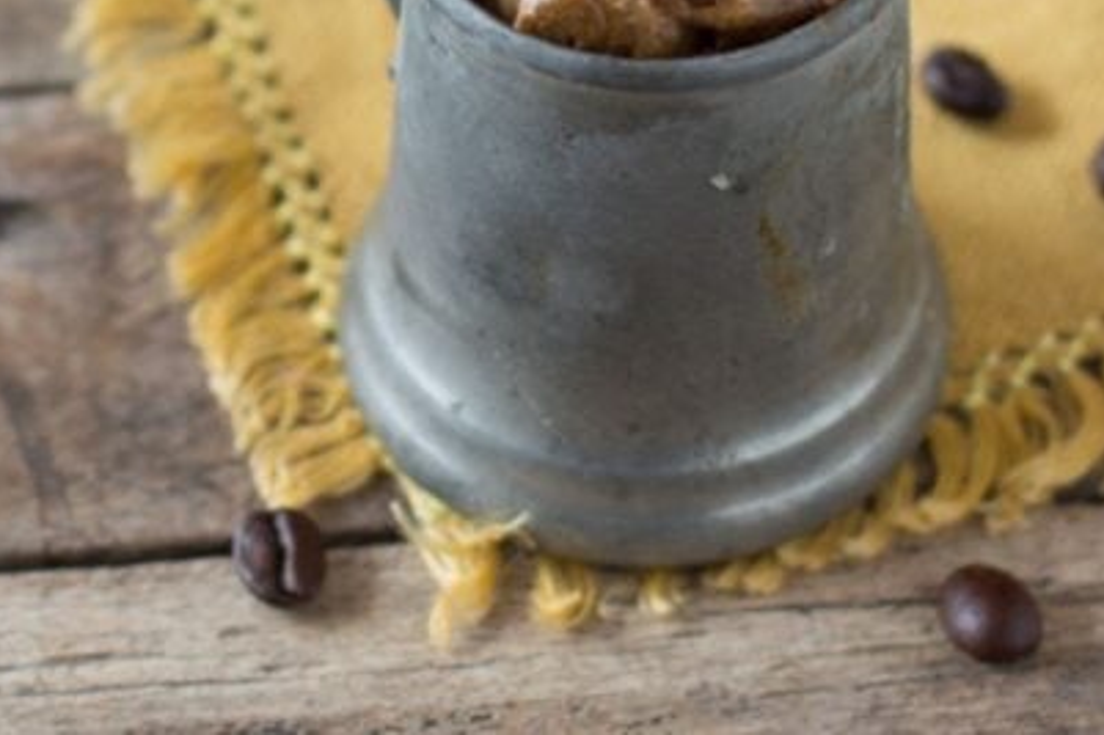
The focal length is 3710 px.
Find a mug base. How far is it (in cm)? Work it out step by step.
Pixel: (659, 491)
Edges: (373, 430), (912, 447)
Apparent size = √((912 - 373)² + (447 - 430)²) = 539 px
Real size ≈ 6.8 cm
Distance = focal length · real size / apparent size = 3710 · 6.8 / 539 = 46.8 cm
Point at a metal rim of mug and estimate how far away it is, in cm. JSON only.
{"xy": [662, 70], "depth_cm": 41.2}
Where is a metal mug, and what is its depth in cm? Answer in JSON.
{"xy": [620, 229], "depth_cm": 43.6}
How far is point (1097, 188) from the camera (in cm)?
51.6
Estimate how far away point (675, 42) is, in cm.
41.8
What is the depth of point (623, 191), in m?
0.431
